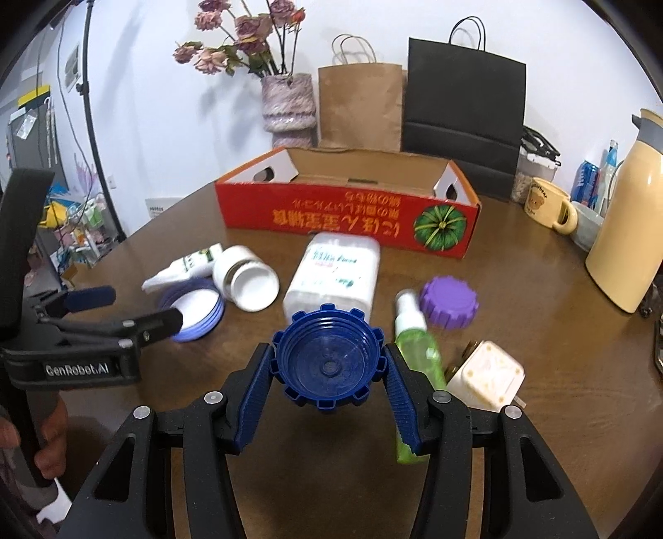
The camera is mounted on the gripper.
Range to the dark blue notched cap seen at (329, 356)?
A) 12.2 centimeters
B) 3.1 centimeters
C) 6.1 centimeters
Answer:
A)
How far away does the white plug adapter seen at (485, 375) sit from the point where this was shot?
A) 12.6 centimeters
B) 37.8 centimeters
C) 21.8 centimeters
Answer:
A)
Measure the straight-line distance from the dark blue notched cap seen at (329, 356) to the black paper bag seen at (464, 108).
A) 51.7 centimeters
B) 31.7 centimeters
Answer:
A)
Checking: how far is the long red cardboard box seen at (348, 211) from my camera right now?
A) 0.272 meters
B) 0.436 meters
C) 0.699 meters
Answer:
A)
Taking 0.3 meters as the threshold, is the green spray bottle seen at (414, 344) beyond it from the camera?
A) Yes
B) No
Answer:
B)
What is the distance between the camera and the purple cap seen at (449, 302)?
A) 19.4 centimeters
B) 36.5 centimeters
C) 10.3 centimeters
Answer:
A)
